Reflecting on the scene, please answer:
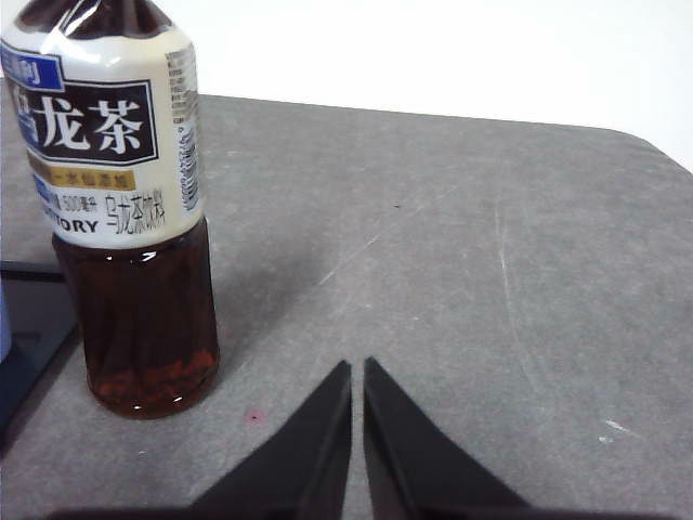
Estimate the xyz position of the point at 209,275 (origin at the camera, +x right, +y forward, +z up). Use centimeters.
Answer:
(-7.0, 23.4, -0.8)

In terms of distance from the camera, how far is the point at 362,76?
0.663 meters

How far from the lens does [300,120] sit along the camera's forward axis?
63.2 cm

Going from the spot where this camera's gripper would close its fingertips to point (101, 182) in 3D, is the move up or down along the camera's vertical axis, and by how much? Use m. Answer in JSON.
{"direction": "up", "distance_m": 0.056}

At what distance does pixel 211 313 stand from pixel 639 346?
0.272m

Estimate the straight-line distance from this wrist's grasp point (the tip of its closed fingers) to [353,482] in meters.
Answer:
0.123

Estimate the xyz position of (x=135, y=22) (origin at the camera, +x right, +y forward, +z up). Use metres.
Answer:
(-0.071, 0.160, 0.077)

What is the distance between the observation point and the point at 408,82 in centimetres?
66.7

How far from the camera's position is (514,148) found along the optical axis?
0.627 meters

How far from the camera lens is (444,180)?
518mm

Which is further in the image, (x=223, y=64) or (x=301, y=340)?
(x=223, y=64)

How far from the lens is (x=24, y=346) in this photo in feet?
0.866

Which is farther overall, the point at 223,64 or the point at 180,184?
the point at 223,64

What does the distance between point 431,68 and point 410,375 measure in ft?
1.638

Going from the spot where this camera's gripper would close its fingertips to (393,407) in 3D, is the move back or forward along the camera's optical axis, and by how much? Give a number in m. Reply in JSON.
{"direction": "back", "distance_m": 0.029}

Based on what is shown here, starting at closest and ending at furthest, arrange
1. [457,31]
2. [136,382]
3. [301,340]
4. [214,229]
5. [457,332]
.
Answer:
[136,382] → [301,340] → [457,332] → [214,229] → [457,31]

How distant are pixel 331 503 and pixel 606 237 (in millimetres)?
430

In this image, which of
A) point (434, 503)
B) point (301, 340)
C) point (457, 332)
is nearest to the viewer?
point (434, 503)

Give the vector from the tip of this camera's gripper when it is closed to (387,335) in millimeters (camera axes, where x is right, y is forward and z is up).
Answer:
(19, 185, -19)

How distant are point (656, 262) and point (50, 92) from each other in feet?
1.452

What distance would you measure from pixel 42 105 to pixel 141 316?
91 millimetres

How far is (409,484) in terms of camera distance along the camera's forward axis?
71 millimetres

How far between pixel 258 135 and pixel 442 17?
28.2 cm

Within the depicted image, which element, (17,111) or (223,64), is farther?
(223,64)

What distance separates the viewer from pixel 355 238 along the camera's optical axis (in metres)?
0.402

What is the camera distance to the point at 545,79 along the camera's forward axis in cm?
66.1

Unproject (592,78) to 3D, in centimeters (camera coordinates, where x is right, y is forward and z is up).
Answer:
(31.9, 65.9, 24.2)
